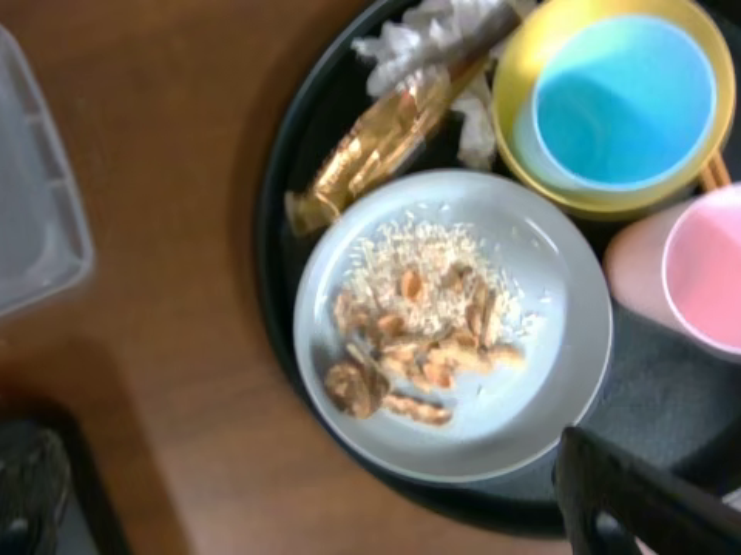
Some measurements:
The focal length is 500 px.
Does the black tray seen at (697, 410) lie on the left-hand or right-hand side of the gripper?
Right
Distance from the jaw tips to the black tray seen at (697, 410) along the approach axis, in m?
0.168m
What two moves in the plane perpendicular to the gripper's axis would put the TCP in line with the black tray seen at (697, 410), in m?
Right by 0.234m; down by 0.134m
